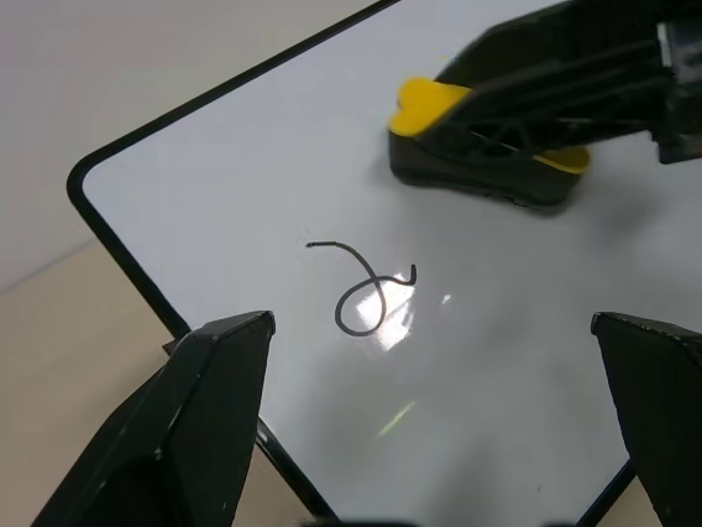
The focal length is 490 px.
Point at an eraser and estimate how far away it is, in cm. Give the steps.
Pixel: (425, 104)
Opposite edges: (388, 124), (586, 169)
Apparent size = √((586 - 388)² + (169 - 124)²) = 203 px
Physical size ≈ 7.0 cm
Depth = focal length · physical size / apparent size = 490 · 7.0 / 203 = 16.9 cm
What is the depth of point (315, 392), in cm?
15.8
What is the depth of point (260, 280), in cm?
16.9
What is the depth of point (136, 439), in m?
0.061
